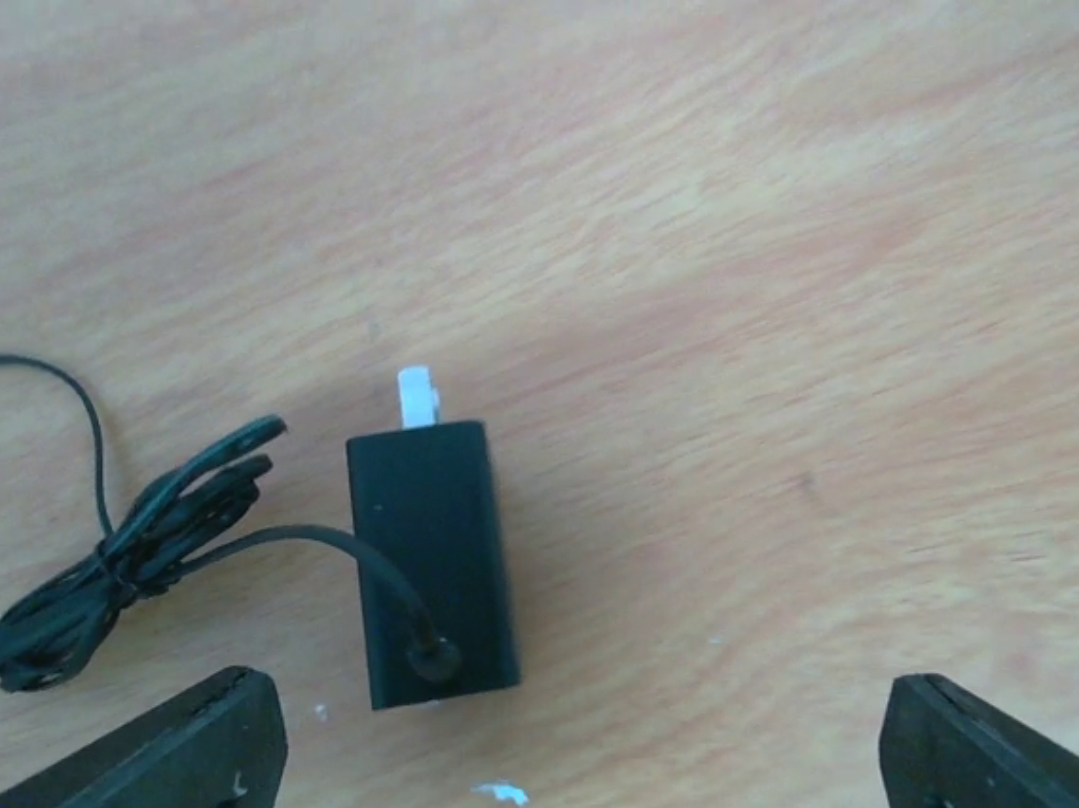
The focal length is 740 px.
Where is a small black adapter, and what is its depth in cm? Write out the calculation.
Pixel: (421, 482)
Opposite edges: (365, 542), (496, 524)
Size in pixels = sqrt((496 - 365)^2 + (542 - 524)^2) = 132 px
Physical size: about 2.3 cm
Depth = focal length * physical size / size in pixels = 740 * 2.3 / 132 = 12.9 cm
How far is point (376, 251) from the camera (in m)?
0.184
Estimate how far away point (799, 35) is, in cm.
19.6
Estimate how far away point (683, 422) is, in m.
0.170
